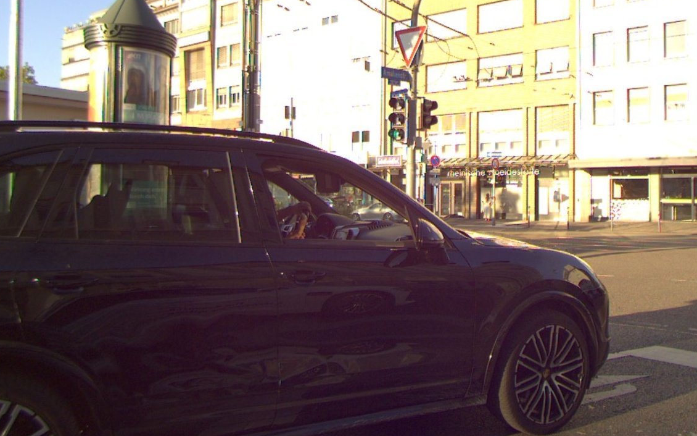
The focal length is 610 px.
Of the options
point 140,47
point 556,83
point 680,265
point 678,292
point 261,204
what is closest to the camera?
point 261,204

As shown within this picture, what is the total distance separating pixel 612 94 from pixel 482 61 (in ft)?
26.9

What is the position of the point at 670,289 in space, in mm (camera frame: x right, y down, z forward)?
(4646, 999, 8486)

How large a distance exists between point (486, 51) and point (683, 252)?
2437 centimetres

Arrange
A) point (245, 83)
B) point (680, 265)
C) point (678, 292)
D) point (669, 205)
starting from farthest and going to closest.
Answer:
1. point (669, 205)
2. point (245, 83)
3. point (680, 265)
4. point (678, 292)

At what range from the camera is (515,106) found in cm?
3436

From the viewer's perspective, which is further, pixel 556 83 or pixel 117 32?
pixel 556 83

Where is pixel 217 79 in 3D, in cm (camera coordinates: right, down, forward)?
(-1084, -1109, 5106)

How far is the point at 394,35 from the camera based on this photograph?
11.3 m

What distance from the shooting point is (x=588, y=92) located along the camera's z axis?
1234 inches

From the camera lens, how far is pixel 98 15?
11741 mm

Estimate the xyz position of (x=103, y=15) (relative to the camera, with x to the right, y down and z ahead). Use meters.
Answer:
(-4.62, -3.70, 11.75)

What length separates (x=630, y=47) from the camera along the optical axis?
1383 inches

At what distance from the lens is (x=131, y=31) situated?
458 inches

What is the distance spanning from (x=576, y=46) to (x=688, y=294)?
87.8 ft

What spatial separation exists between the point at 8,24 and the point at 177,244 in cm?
691

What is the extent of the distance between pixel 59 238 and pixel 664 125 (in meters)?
31.5

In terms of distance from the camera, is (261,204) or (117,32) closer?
(261,204)

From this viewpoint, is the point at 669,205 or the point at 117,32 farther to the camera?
the point at 669,205

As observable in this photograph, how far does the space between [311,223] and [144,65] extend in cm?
922

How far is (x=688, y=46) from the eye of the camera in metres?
28.0

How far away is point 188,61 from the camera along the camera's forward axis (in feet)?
177

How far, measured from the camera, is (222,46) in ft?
167
